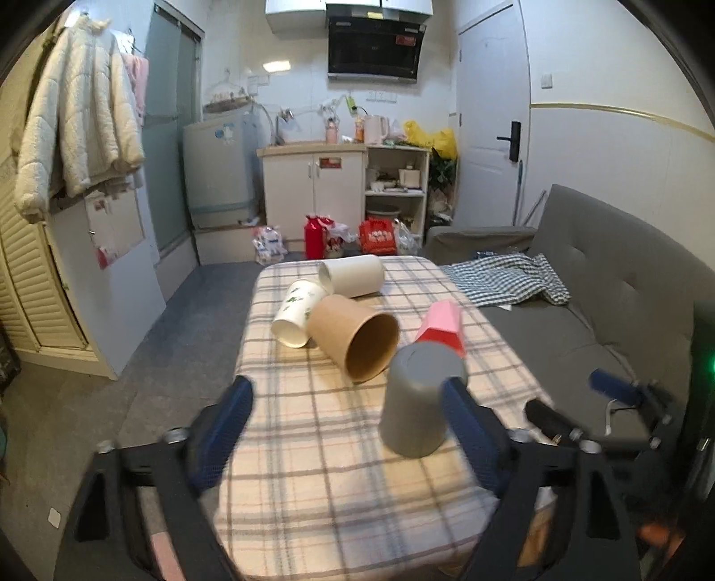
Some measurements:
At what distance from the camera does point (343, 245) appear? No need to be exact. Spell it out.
one hundred eighty-eight centimetres
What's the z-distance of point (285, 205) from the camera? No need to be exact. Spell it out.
one hundred eighty-four centimetres
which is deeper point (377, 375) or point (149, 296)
point (149, 296)
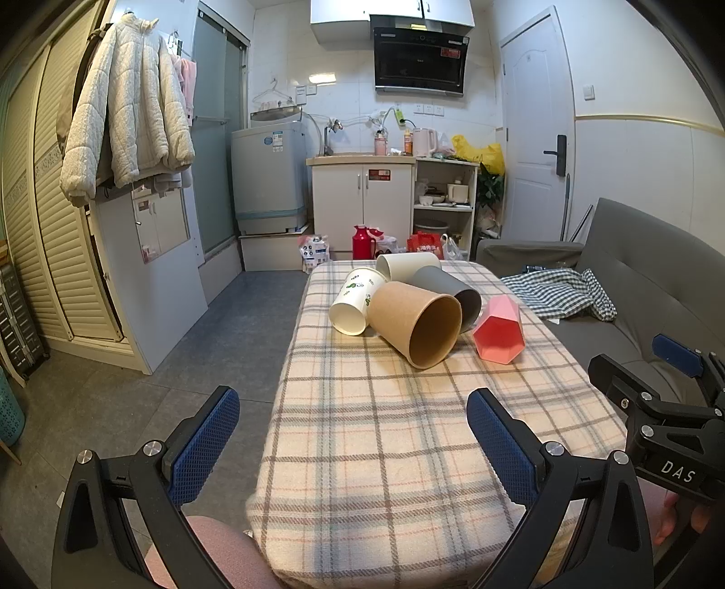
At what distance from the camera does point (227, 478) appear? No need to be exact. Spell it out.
sixty-four centimetres
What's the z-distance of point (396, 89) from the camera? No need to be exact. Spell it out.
one hundred seventy centimetres
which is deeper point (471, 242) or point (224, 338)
point (471, 242)
